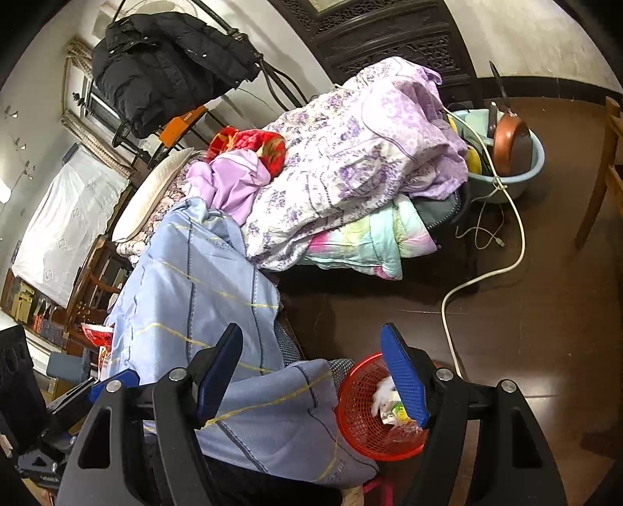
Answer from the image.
Q1. Of pixel (256, 108) and pixel (495, 132), is the latter farther from the camera?
A1. No.

Q2. How far are pixel (256, 108) and pixel (226, 336) from each other, in centimeters? Leave out the unit.
A2. 148.7

Q3. Of pixel (498, 208) and pixel (456, 386), which sits deeper in the scene?
A3. pixel (498, 208)

Q4. Of the two, pixel (226, 336) and pixel (351, 195), which is closest to the camera?
A4. pixel (226, 336)

Q5. how far away is pixel (356, 455) from the camera in this shot
I need it in centimeters. Leave out the unit.
A5. 31.6

Q6. how far between pixel (495, 132) and pixel (498, 208)
I need it in centimeters. Leave out the unit.
A6. 23.4

